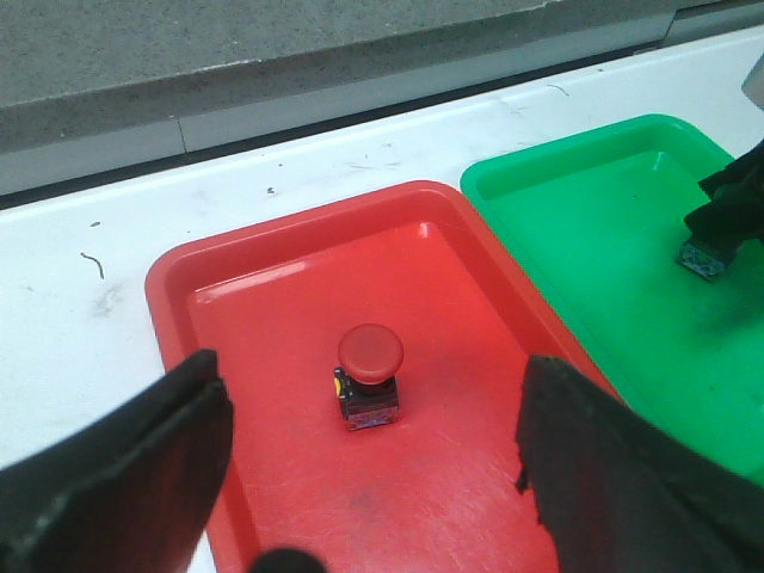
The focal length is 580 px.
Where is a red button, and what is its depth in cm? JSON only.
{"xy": [370, 346], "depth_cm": 33.9}
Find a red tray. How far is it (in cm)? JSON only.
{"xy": [412, 494], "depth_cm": 36.0}
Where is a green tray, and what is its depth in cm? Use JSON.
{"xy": [587, 208], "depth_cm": 53.7}
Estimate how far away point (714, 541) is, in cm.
6.4
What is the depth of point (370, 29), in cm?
53.9
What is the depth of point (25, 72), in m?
0.47
